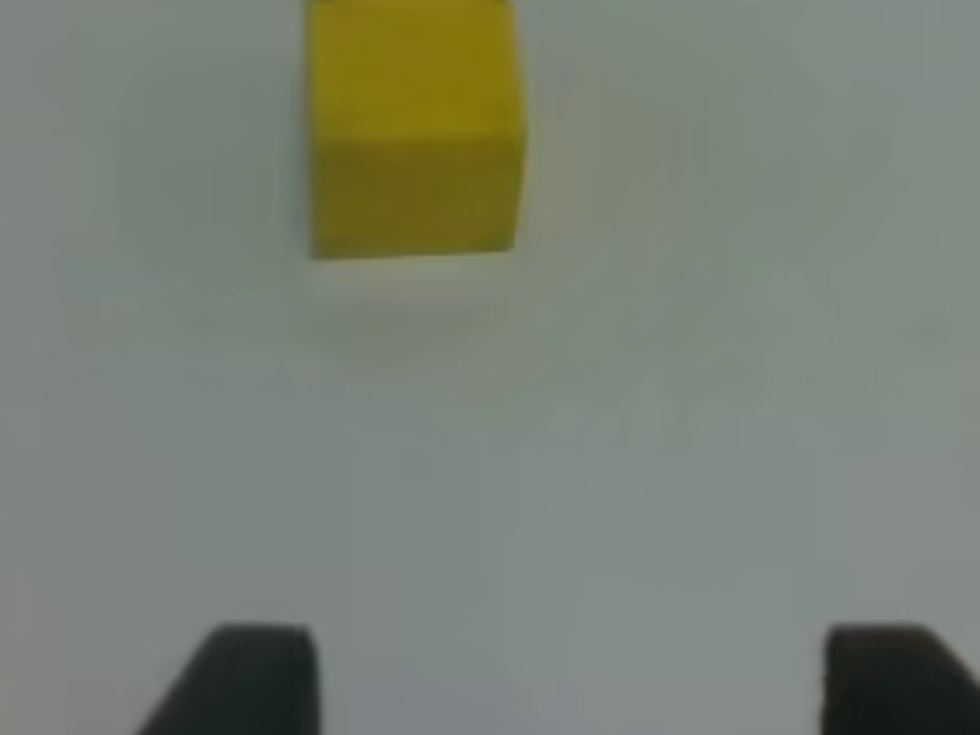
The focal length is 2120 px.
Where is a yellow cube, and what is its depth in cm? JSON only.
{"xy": [411, 57], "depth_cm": 37.5}
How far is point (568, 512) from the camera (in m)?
0.371
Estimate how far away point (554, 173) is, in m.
0.417
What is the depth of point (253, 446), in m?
0.374
